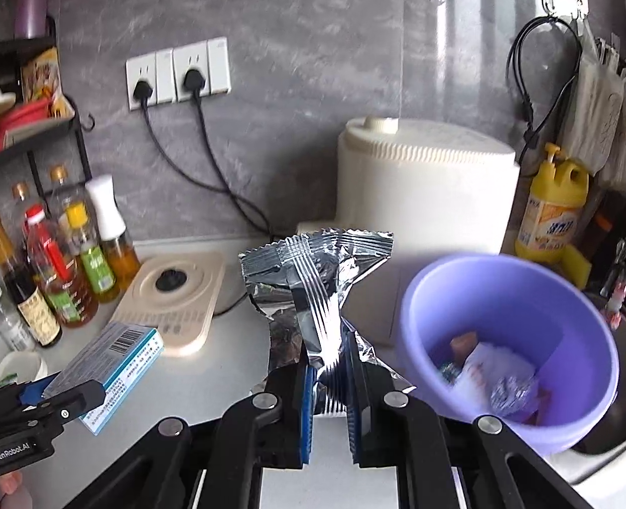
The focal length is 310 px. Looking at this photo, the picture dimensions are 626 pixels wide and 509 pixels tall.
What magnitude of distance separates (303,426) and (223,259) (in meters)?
0.482

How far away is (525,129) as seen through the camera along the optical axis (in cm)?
43.5

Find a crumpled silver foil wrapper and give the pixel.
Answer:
[316,284]

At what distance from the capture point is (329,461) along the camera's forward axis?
0.854 feet

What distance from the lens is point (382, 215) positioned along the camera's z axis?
0.949ft

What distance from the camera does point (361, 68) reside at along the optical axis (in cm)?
39.9

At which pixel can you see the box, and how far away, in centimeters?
[115, 360], 18.0 centimeters

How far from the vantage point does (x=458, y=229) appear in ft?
0.930

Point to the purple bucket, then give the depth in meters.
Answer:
(517, 280), 0.256 meters

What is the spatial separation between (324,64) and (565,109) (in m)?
0.456

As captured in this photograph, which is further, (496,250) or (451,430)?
(496,250)

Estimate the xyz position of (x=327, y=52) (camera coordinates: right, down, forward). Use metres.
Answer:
(0.018, -0.298, 0.385)

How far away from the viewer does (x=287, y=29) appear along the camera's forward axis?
14.26 inches

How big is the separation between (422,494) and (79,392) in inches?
7.72

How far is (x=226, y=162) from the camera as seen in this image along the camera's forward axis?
47.3 centimetres

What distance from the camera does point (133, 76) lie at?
371mm

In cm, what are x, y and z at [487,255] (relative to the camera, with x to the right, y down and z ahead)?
(16.9, 0.0, 26.5)

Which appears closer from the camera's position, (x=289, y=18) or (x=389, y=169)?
(x=389, y=169)

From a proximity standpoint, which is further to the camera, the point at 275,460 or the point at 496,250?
the point at 496,250

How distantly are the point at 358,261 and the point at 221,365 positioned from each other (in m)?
0.315
